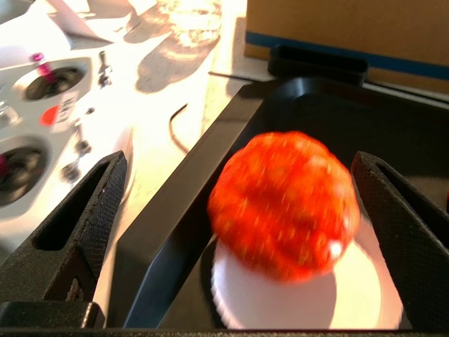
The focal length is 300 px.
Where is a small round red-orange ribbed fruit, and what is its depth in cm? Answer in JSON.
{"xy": [284, 213], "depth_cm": 14.4}
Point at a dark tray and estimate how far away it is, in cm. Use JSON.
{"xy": [155, 241], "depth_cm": 17.2}
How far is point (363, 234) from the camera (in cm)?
19.3
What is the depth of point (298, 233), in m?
0.141
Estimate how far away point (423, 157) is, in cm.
23.6
